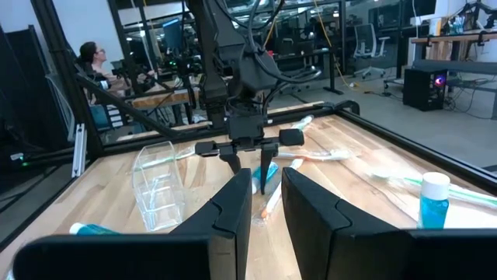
**My fingers vs the white cap at (436, 183): how far apart, left to right? No need to be exact. Write numbers in words.**
Right: seventeen centimetres.

**After going 6 centimetres forward, am I still short of the white cap at (436, 183)?**
Yes.

